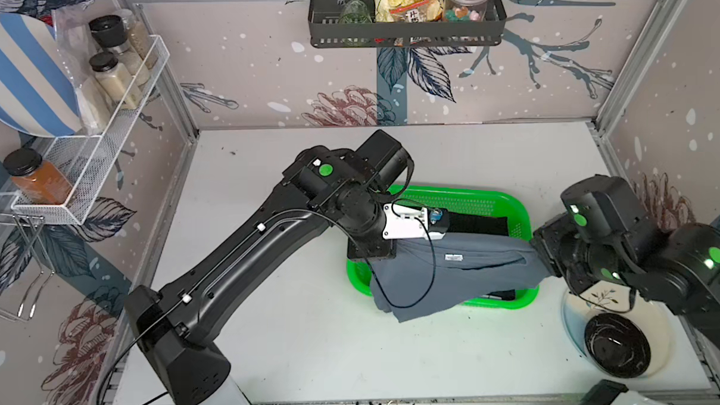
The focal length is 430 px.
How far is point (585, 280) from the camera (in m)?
0.582
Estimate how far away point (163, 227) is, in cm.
108.2
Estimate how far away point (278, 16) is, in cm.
102.8
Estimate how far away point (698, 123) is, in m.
0.923
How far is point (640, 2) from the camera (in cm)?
101.7
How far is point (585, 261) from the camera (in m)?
0.525
